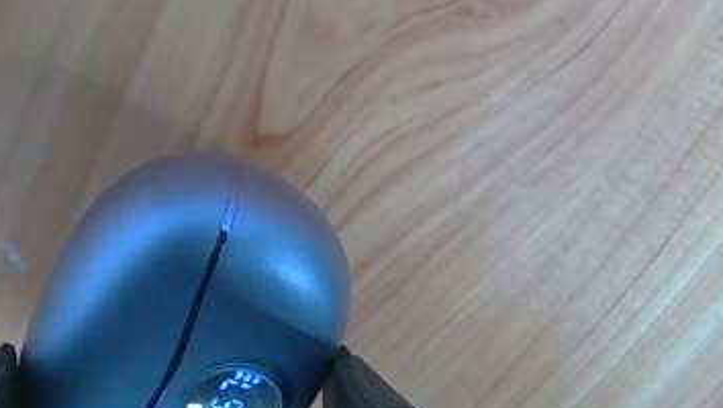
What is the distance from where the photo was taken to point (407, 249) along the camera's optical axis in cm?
17.5

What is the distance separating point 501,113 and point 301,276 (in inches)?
2.14

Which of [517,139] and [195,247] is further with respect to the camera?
[517,139]

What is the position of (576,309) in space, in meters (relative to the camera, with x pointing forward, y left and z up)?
(0.180, -0.040, -0.021)

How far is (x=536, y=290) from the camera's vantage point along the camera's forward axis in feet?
0.586

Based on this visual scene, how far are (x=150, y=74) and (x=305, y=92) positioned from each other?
2.9cm

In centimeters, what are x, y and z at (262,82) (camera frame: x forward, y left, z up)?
(16.2, 1.9, 2.2)

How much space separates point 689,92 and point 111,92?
10.1 cm

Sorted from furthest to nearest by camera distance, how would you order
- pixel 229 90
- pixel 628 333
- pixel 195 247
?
pixel 628 333 → pixel 229 90 → pixel 195 247

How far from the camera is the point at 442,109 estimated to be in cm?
16.5

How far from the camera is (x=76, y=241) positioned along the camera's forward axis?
5.18 inches

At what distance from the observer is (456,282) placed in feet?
0.583

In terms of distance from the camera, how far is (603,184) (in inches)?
6.76

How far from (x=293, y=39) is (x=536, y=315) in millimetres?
71

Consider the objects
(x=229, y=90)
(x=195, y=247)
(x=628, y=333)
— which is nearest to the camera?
(x=195, y=247)

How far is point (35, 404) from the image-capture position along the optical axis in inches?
5.13

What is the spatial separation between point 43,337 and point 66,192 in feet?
0.152

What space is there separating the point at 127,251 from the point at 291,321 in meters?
0.027

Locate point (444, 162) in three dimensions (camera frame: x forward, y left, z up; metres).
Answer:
(0.169, -0.014, 0.007)

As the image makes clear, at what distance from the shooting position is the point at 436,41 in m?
0.161

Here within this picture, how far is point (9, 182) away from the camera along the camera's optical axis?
6.56 inches

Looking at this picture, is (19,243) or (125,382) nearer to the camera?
(125,382)
